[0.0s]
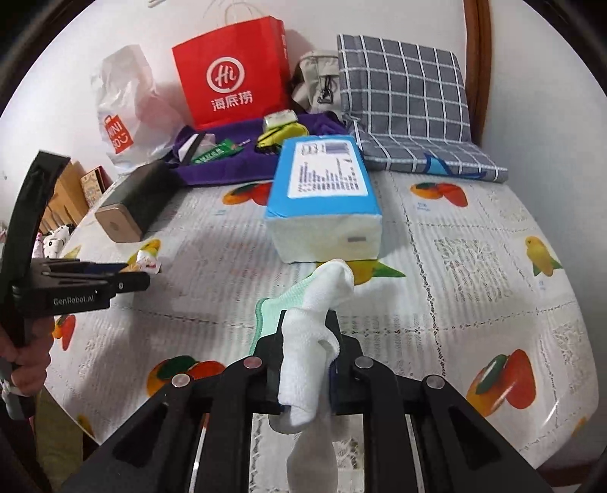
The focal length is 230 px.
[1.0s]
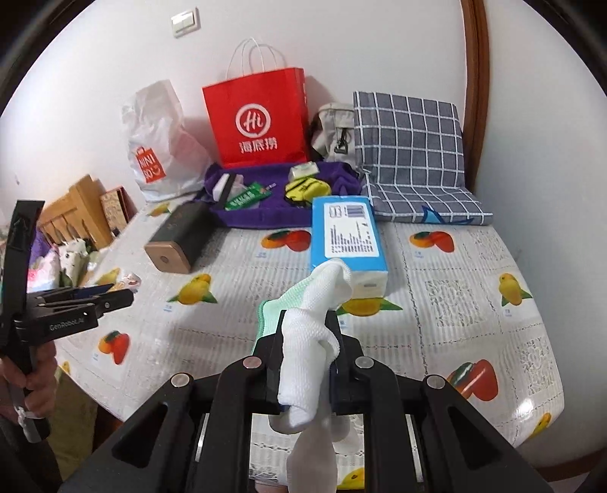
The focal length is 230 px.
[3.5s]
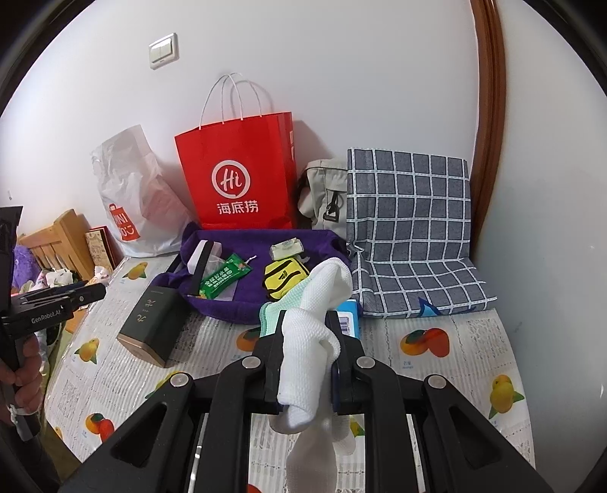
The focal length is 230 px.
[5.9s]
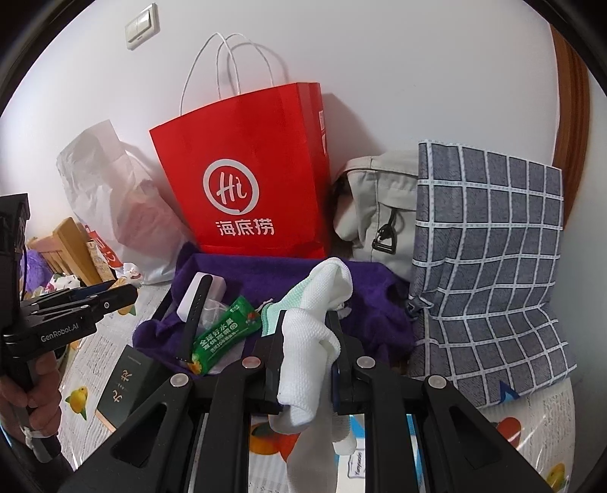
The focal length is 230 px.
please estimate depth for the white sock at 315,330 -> 3.5 inches.
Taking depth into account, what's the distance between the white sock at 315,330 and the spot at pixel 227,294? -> 11.8 inches.
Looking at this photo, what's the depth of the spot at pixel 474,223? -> 8.0 inches.
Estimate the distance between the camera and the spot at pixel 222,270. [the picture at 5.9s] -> 14.9 inches.
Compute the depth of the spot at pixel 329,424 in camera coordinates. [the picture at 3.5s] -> 3.1 inches.
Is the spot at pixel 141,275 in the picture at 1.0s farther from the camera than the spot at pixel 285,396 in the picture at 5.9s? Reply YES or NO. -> YES.
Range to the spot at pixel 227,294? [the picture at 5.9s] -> 14.0 inches.
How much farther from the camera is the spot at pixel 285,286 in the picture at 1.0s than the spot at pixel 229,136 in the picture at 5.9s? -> 3.1 inches.
